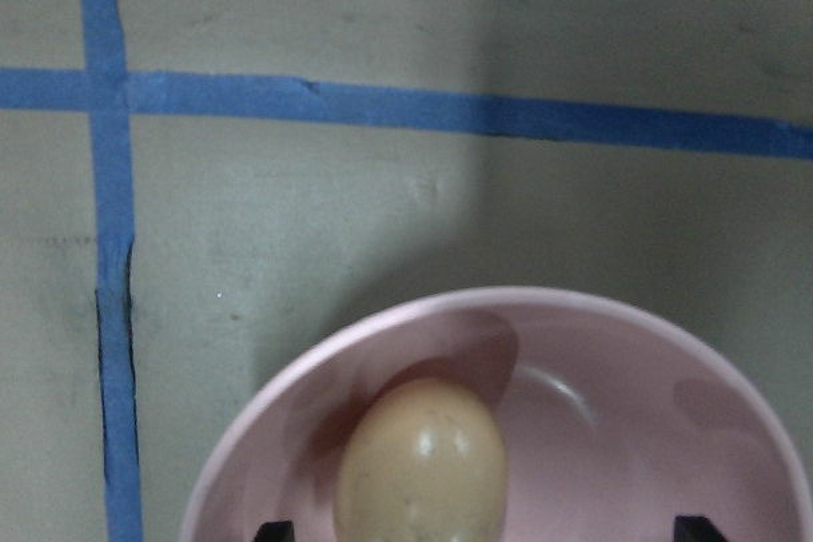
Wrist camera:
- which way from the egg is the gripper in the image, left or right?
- right
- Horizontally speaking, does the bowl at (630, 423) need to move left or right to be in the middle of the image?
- left
